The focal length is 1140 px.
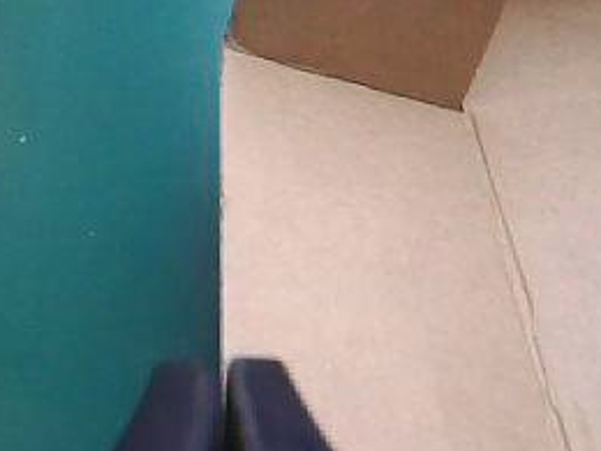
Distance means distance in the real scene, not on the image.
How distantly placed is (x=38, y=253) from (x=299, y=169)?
10.8cm

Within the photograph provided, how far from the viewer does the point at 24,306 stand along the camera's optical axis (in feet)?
1.25

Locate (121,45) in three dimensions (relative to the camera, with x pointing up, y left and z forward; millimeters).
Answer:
(80, 79, 498)

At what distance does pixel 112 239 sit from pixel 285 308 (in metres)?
0.12

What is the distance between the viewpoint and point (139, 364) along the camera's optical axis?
36.0cm

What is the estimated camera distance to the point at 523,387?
12.74 inches

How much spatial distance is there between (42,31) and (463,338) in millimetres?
275

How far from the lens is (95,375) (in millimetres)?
358

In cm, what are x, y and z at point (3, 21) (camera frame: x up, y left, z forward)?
(9.5, 13.9, 52.1)

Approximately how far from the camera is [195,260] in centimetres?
39.3

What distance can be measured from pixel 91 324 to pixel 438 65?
0.15 metres

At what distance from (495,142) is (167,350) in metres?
0.13

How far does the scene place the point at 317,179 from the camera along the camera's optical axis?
0.35 metres

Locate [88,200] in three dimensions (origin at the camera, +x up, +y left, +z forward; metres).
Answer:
(0.009, 0.079, 0.421)

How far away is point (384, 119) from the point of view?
1.285 ft

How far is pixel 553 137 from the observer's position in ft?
1.32

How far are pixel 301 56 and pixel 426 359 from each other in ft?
0.40

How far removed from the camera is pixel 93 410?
1.143 feet
